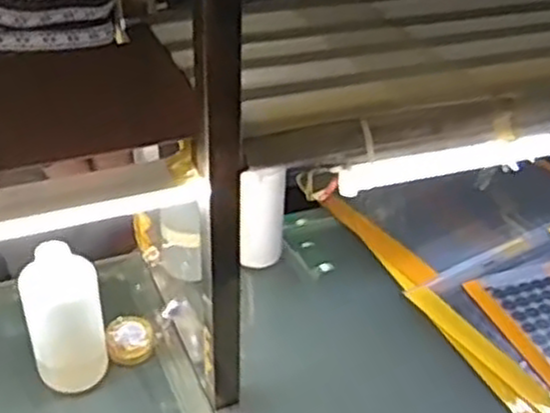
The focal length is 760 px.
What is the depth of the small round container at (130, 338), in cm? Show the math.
Edge pixels: (105, 339), (156, 339)
Actual size ≈ 5.7 cm
Size in pixels = 156 - 105 = 51 px
Depth = focal length × actual size / size in pixels = 760 × 5.7 / 51 = 84.9 cm
